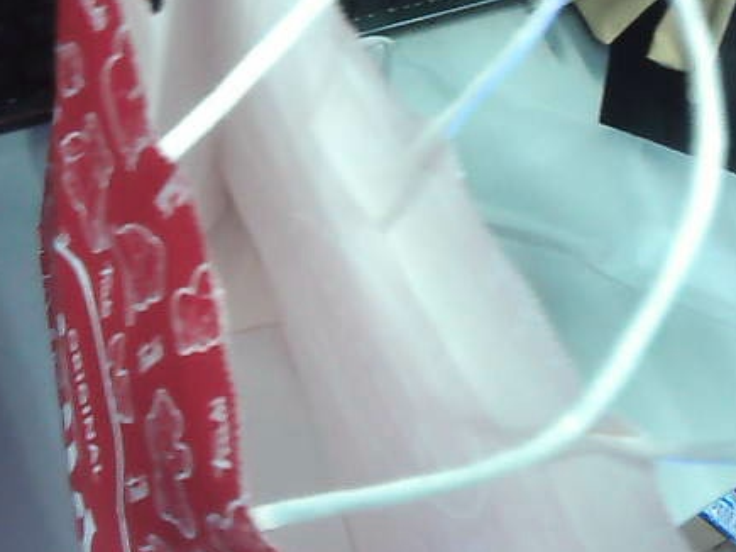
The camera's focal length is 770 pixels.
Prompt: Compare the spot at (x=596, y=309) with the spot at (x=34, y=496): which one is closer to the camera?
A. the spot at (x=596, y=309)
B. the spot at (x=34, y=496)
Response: B.

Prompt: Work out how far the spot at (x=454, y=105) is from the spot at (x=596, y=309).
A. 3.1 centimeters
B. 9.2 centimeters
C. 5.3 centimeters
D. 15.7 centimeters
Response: D.

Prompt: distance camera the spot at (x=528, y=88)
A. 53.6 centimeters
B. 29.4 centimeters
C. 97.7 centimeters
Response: A.

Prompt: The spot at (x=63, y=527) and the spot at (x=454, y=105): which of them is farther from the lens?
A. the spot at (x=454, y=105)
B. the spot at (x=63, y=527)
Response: A.

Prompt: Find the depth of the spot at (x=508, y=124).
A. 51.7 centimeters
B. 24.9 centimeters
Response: A.

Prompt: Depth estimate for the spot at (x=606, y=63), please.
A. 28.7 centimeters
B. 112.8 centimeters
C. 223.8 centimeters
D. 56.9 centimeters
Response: D.

